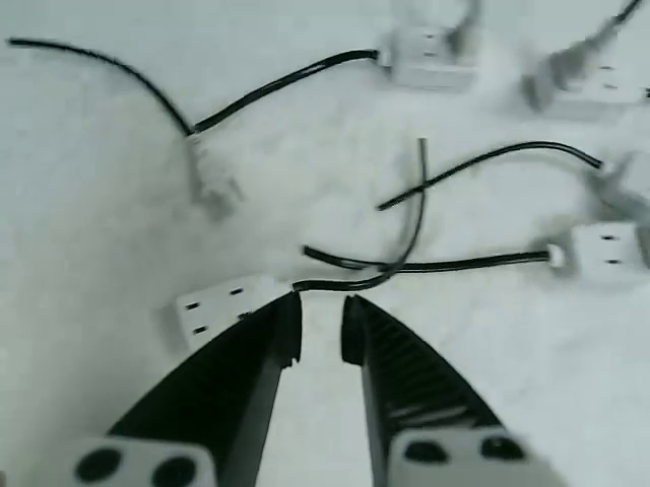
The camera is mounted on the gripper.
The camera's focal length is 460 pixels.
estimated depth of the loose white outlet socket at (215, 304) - 23 centimetres.
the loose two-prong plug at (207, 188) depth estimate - 25 centimetres.
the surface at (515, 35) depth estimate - 27 centimetres.
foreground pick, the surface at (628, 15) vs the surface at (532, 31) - The surface at (628, 15).
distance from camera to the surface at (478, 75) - 26 centimetres.
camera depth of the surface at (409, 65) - 27 centimetres.
